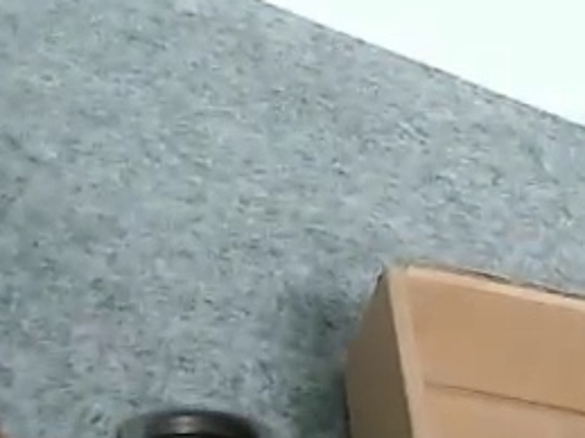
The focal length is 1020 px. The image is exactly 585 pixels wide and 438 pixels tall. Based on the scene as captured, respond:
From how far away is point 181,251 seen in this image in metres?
0.306

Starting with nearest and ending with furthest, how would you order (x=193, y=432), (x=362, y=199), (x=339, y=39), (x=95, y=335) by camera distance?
1. (x=193, y=432)
2. (x=95, y=335)
3. (x=362, y=199)
4. (x=339, y=39)

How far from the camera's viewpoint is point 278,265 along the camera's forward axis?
0.316 m

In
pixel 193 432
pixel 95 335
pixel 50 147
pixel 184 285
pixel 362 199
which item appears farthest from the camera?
pixel 362 199

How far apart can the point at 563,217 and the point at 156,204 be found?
0.533 ft

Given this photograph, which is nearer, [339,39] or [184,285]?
[184,285]

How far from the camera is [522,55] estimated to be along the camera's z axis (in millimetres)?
446

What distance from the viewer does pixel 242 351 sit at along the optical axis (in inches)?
11.11

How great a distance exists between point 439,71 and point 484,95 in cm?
2.3

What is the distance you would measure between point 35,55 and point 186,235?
10.0cm

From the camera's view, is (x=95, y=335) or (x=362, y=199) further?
(x=362, y=199)

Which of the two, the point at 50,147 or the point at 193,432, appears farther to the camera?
the point at 50,147

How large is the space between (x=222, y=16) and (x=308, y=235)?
0.443ft

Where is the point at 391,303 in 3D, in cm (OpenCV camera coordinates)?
(2.5, 2.1, 25.4)

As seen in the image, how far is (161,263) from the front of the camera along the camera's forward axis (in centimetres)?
30.0

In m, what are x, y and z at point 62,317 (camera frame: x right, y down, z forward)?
(-0.062, 0.026, 0.270)

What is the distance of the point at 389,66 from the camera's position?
44.2cm

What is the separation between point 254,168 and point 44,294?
10.3 cm

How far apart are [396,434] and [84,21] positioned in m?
0.227

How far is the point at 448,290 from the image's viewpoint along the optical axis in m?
0.271

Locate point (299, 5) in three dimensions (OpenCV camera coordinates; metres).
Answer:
(0.003, -0.092, 0.452)

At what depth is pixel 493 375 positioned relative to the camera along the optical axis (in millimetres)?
291

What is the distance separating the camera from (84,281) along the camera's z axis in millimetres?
284
